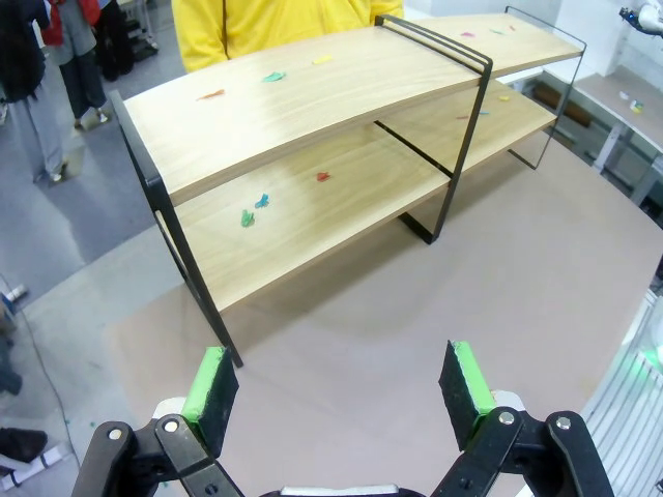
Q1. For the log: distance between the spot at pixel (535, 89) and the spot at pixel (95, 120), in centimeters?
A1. Around 289.9 cm, point to point.

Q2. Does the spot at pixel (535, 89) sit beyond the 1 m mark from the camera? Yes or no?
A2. Yes.

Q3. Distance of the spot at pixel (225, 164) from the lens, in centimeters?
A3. 29.1 cm from the camera.

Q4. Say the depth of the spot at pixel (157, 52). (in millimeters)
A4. About 2843 mm.

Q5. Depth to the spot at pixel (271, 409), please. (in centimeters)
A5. 49.5 cm.

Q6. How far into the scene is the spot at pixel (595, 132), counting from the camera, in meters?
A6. It's about 2.125 m away.

